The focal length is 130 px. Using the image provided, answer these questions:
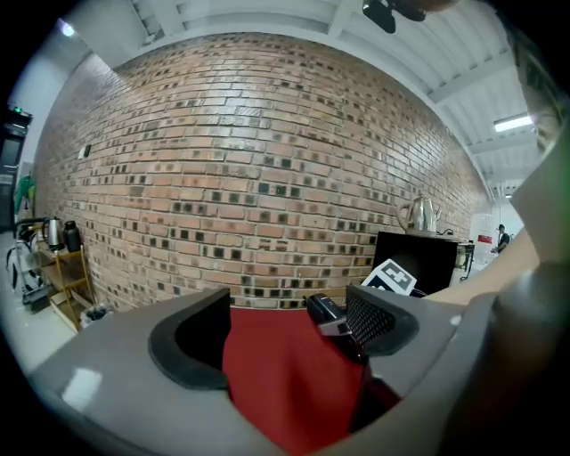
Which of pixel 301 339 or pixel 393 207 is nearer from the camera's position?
pixel 301 339

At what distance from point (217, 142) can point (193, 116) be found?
0.224m

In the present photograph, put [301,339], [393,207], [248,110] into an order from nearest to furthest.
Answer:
[301,339] → [248,110] → [393,207]

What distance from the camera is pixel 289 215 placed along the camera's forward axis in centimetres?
56.7

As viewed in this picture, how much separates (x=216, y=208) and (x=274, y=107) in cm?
54.9

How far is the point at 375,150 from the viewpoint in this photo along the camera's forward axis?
2.009ft

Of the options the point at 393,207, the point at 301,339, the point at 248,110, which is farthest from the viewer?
the point at 393,207

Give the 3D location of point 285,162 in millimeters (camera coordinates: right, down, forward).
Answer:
(-2, -281, 547)

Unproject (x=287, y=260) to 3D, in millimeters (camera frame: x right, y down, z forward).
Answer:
(6, 146, 580)

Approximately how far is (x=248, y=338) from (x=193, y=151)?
793mm

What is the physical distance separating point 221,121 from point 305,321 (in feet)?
3.232

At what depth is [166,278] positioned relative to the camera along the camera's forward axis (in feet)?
1.651

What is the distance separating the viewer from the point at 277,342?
15.56 inches

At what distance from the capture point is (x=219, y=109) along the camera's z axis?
0.476 m

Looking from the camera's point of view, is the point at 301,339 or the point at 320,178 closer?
the point at 301,339

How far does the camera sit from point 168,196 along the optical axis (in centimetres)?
48.1

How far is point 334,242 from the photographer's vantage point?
1.997 feet

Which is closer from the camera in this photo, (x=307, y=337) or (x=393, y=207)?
(x=307, y=337)

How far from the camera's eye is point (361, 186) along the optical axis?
609 mm

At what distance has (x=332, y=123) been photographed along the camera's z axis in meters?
0.563

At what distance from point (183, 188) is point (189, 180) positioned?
4.2cm

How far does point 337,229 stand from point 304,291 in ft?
1.102

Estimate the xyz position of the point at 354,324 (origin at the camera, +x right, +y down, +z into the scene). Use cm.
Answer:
(4.5, 6.4, 7.1)
